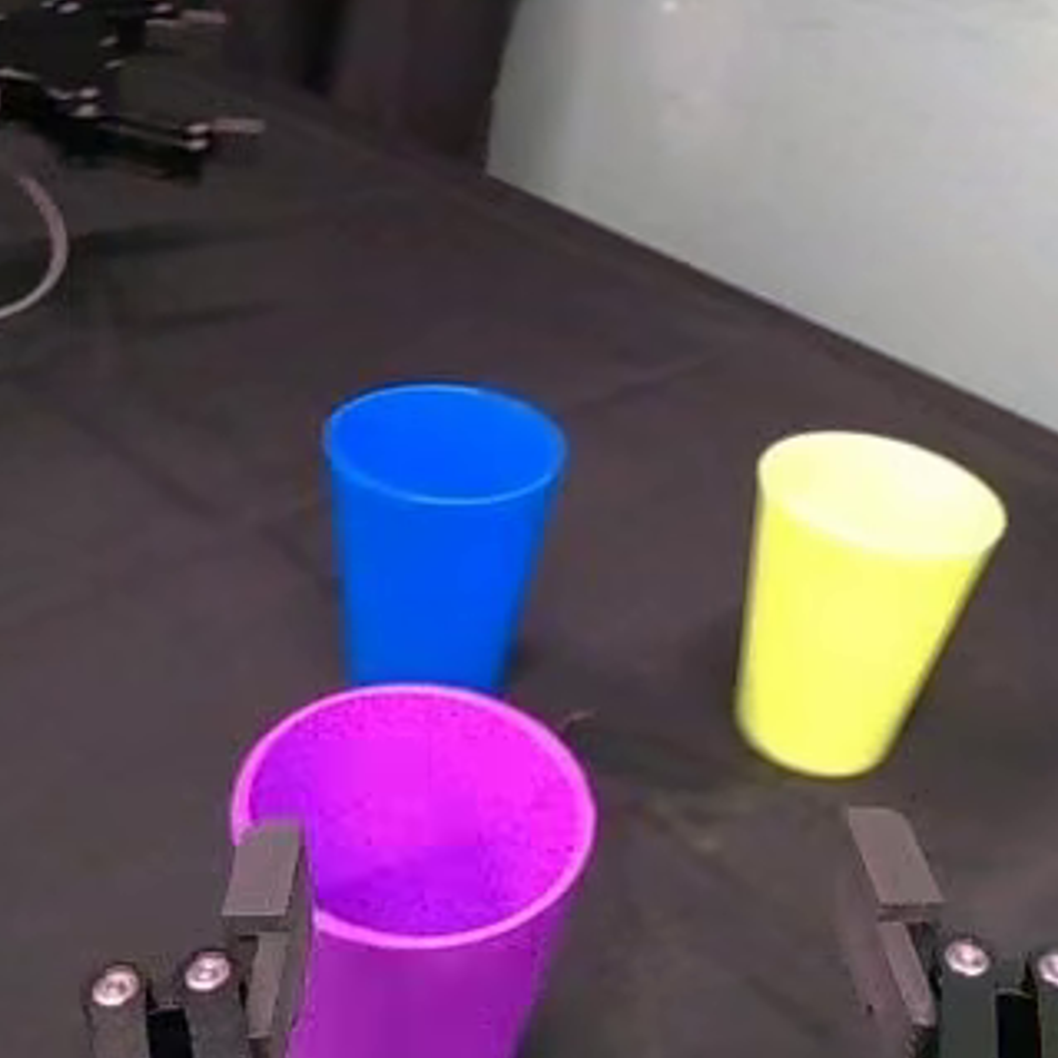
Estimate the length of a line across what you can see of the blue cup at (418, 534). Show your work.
Actual span ≈ 5.7 cm
Opposite edges: (331, 530), (543, 541)
Span in the image = √((543 - 331)² + (541 - 530)²) = 212 px
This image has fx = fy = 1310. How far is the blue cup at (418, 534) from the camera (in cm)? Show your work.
Depth = focal length × actual span / span in the image = 1310 × 5.7 / 212 = 35.2 cm
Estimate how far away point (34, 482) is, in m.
0.46
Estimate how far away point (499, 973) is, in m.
0.21
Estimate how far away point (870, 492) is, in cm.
37.8
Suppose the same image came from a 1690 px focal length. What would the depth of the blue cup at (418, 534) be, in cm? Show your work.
Depth = focal length × actual span / span in the image = 1690 × 5.7 / 212 = 45.4 cm
